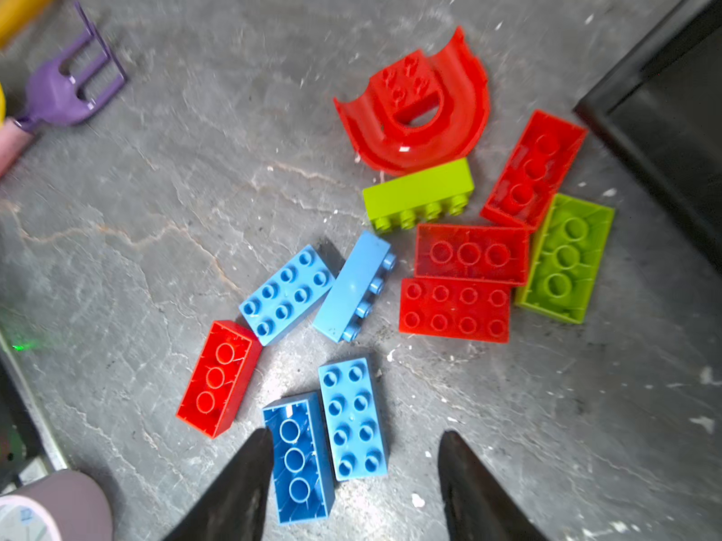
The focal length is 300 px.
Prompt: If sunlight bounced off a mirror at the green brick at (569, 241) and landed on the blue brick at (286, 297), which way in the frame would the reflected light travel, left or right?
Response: left

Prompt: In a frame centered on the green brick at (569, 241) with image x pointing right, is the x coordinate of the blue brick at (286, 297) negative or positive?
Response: negative

